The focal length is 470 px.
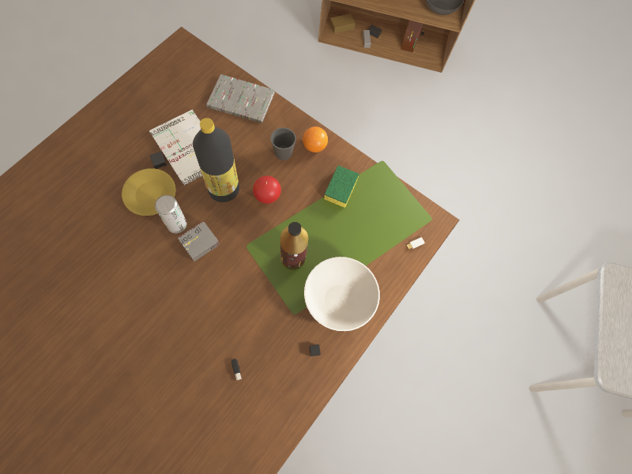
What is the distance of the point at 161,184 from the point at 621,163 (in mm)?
2196

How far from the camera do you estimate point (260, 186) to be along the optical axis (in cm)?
124.9

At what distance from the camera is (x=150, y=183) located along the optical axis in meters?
1.301

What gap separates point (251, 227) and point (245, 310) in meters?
0.229

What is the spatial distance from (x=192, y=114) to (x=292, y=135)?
1.040 feet

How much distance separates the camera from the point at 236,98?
1.409m

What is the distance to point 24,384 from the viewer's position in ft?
3.611

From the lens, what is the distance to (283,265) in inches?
48.89

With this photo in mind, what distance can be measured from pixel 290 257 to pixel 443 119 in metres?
1.520

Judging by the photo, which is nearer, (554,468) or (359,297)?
(359,297)

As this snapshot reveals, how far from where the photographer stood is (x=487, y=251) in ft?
6.885

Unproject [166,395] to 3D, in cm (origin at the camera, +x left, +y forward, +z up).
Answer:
(35.6, 111.2, -37.6)

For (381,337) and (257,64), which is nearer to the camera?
(381,337)

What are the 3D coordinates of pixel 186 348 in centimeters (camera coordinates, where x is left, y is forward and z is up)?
(31.8, 115.3, -27.5)

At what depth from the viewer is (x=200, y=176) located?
1.322 metres

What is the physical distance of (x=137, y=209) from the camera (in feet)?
4.133
